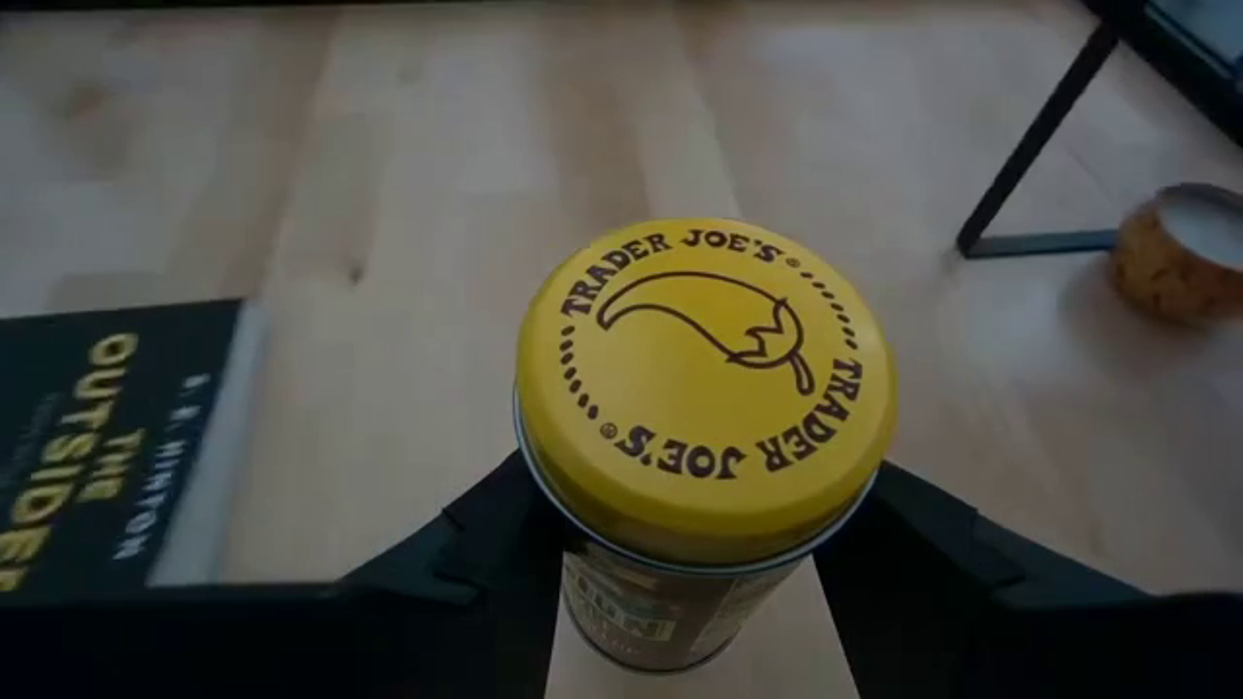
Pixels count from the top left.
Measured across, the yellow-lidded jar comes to 4.5 cm.
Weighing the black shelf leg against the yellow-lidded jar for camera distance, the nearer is the yellow-lidded jar.
